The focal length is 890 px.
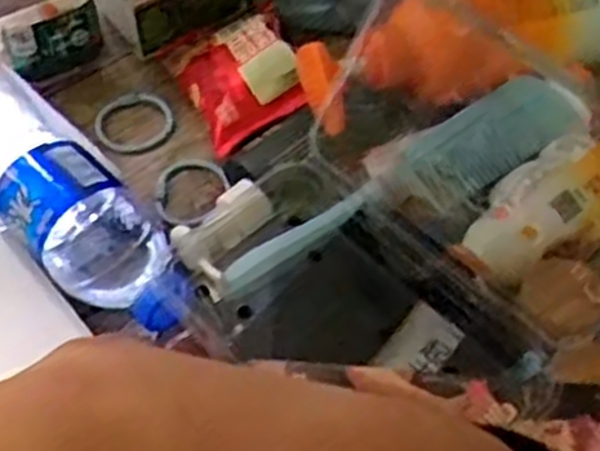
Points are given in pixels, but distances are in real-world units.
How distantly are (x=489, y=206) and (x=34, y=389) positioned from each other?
0.316m

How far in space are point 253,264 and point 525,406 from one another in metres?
0.149

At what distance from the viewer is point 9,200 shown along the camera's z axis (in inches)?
18.25

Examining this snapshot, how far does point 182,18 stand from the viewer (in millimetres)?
586

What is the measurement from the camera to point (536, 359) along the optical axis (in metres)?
0.408

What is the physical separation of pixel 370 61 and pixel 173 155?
14.1cm

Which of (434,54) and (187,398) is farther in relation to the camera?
(434,54)

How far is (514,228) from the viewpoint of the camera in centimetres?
45.9

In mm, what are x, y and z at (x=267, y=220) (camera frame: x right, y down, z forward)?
(-18, -3, 496)

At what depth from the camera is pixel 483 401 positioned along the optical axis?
0.410 m

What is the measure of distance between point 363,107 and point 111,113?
166 millimetres

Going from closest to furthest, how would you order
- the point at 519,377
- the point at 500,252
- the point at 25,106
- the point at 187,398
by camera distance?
the point at 187,398 → the point at 519,377 → the point at 500,252 → the point at 25,106

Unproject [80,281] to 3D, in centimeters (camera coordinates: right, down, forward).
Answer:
(-11.6, 2.9, 46.4)

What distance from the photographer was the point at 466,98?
18.77 inches

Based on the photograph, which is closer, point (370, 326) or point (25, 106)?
point (370, 326)

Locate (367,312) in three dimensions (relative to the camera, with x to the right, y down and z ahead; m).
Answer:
(0.035, 0.045, 0.466)

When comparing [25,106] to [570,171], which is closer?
[570,171]

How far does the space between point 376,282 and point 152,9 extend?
24.4cm

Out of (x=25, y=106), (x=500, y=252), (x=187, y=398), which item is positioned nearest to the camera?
(x=187, y=398)

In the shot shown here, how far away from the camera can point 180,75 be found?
1.864ft

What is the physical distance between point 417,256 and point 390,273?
21 mm

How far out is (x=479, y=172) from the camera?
1.685 feet

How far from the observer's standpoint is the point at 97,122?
56.7 centimetres
